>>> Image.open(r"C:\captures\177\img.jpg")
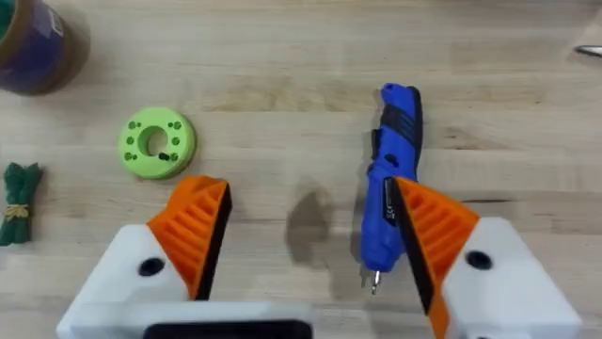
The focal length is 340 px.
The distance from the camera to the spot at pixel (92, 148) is 43.7 cm.
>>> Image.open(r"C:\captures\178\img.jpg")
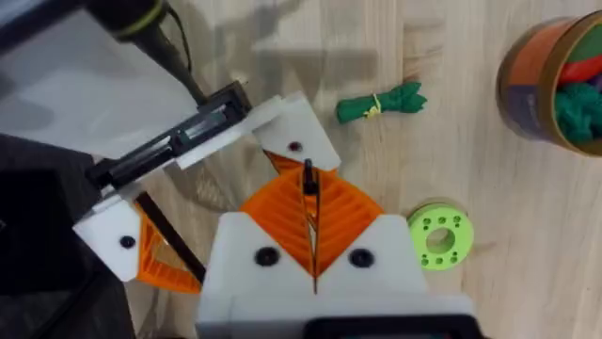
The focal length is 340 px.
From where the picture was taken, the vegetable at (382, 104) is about 37.8 cm away.
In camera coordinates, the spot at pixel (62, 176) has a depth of 124.6 cm.
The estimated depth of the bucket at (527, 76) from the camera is 34.2 cm.
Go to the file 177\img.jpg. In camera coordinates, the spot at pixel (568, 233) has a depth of 37.1 cm.
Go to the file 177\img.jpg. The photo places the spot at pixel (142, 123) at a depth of 41.4 cm.
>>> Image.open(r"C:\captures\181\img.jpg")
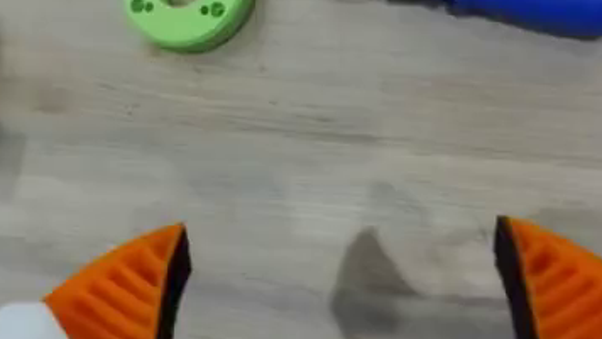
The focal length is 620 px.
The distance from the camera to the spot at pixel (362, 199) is 39.0 cm.
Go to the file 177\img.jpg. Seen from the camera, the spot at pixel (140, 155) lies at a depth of 40.7 cm.
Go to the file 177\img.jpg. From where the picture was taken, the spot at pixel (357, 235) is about 39.1 cm away.
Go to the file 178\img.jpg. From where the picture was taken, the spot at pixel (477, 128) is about 41.6 cm away.
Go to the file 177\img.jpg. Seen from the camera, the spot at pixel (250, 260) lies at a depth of 39.7 cm.
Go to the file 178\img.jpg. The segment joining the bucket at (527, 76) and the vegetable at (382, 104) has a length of 14.3 cm.
